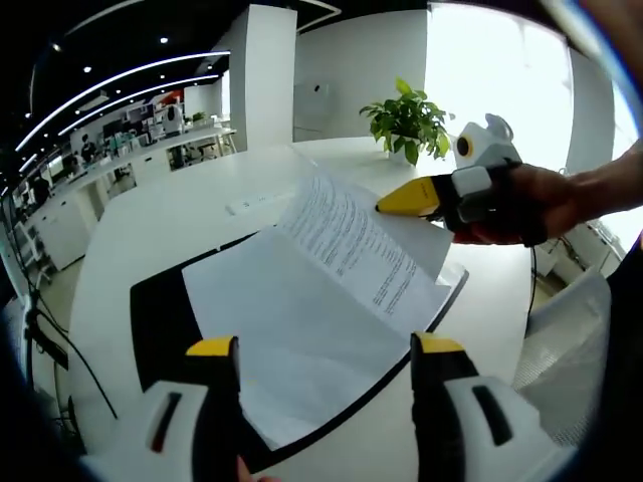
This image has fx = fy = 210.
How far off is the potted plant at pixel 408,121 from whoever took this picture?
678 mm
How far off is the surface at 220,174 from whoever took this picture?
661 mm
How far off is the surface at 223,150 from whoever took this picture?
3045 mm
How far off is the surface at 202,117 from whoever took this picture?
3750 mm
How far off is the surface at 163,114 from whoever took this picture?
2687 mm
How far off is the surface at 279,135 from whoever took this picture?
2717 mm
